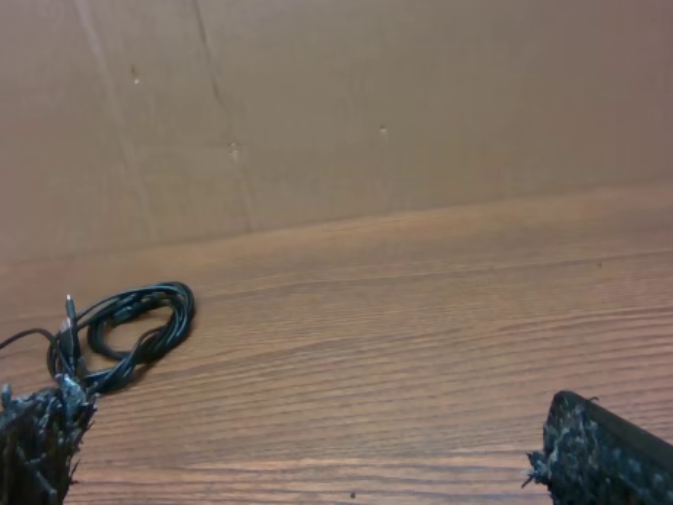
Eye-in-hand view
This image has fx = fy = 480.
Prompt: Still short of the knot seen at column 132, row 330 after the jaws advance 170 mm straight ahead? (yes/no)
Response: yes

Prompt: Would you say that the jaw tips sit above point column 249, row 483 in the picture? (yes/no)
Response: yes

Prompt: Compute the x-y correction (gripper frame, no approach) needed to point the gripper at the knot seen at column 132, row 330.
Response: 19.0 cm to the left, then 21.1 cm down

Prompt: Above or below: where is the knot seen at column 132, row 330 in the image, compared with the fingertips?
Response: above

